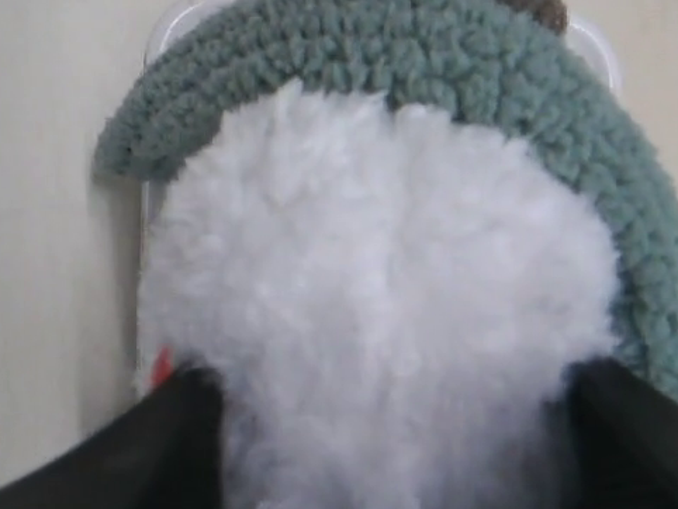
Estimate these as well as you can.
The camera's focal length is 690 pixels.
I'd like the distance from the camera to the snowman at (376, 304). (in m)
Roughly 0.098 m

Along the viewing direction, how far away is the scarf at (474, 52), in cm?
Roughly 10.7 cm

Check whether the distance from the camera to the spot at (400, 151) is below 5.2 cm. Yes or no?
No

